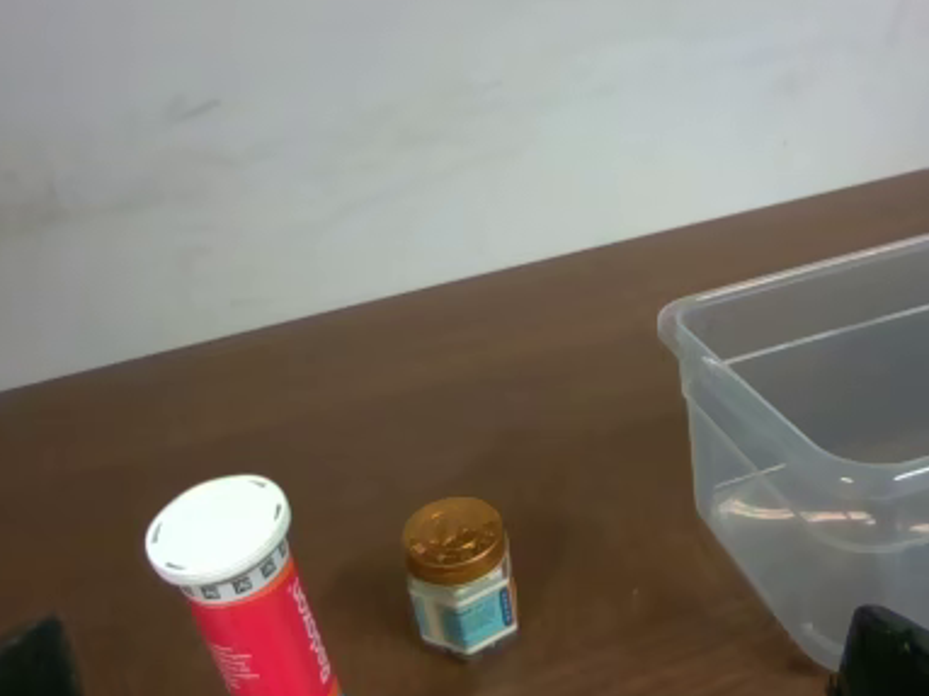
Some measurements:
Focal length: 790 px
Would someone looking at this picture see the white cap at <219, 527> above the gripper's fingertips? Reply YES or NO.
YES
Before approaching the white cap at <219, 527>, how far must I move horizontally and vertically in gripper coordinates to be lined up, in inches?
left by 2.2; down by 1.4
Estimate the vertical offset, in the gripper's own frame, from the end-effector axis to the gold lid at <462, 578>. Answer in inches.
down by 4.7
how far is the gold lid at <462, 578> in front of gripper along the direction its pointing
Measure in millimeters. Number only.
153
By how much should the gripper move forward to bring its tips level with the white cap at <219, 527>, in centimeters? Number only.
7.3
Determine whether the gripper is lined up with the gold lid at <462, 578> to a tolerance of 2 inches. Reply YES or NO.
NO
